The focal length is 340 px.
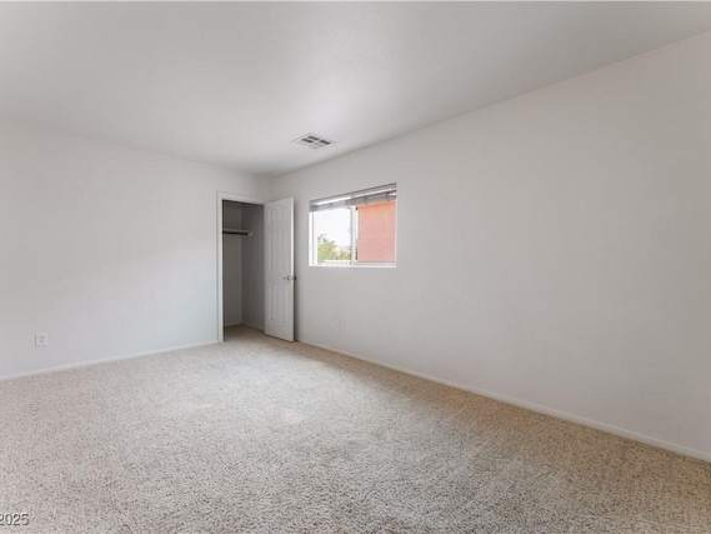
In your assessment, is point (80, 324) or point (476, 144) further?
point (80, 324)

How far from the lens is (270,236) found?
5.07m

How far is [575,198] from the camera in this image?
237 cm

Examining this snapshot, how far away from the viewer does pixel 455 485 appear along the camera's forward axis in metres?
1.70

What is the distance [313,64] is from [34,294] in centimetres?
343

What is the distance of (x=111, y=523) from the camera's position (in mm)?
1437

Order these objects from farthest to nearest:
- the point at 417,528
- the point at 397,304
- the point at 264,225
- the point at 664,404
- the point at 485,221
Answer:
the point at 264,225
the point at 397,304
the point at 485,221
the point at 664,404
the point at 417,528

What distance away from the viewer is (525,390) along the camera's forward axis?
2623mm

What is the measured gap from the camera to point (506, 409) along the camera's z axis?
259 centimetres

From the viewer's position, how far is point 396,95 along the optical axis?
8.70 ft

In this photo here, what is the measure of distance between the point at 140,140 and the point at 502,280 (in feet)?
12.8

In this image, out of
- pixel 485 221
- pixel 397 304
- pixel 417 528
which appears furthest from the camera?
pixel 397 304

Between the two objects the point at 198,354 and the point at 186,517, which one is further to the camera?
the point at 198,354

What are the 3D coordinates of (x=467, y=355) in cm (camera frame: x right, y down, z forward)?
(97, 77, 296)

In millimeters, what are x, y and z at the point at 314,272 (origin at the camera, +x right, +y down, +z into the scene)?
(-541, 67, 4523)

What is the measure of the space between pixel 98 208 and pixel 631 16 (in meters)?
4.70

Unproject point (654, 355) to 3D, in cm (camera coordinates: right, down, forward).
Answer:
(182, 54, 208)

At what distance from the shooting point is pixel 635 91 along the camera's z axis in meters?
2.13

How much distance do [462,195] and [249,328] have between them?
13.9ft

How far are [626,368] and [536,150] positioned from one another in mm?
1602

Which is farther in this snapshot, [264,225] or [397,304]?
[264,225]

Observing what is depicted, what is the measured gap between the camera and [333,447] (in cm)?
206

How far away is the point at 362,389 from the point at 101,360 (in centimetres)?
290
